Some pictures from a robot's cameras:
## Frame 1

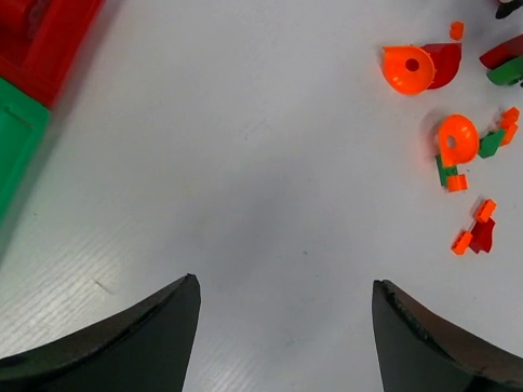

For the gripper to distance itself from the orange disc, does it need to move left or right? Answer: Left.
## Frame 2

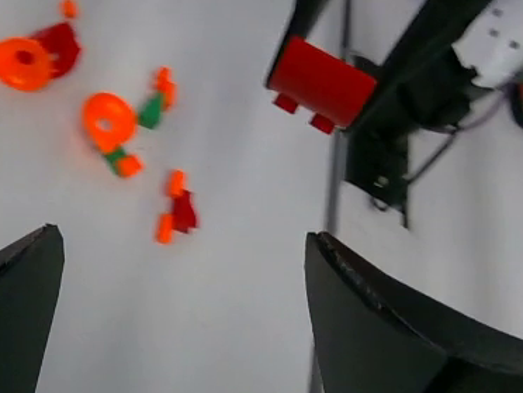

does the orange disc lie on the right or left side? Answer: Left.
